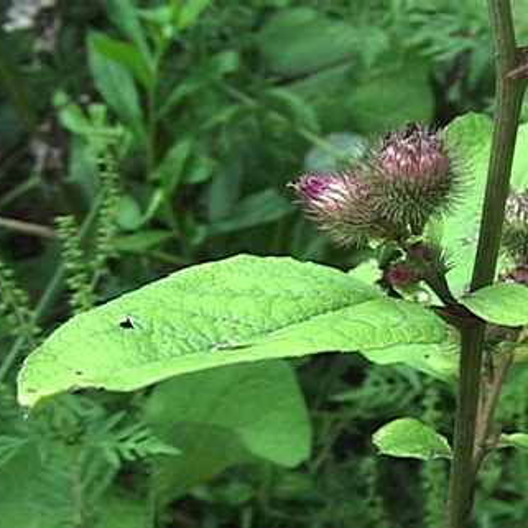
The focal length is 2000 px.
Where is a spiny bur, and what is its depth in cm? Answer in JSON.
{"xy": [412, 176], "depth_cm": 41.0}
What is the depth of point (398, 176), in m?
0.409
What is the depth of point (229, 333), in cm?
39.1
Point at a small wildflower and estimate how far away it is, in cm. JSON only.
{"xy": [336, 206], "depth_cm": 41.4}
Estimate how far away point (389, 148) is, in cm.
41.8
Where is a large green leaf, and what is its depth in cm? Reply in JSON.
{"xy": [222, 324], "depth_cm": 39.4}
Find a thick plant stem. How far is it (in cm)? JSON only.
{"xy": [466, 426], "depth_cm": 43.4}
